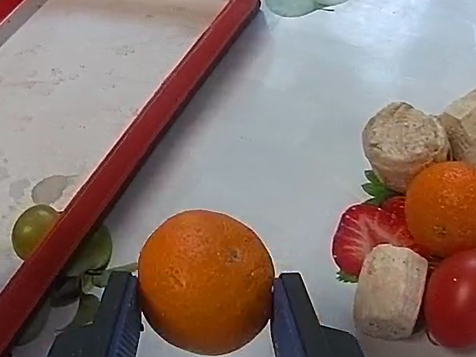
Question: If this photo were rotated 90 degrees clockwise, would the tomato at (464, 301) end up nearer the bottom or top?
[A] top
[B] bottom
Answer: B

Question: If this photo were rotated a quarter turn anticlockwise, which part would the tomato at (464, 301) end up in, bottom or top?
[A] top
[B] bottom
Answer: A

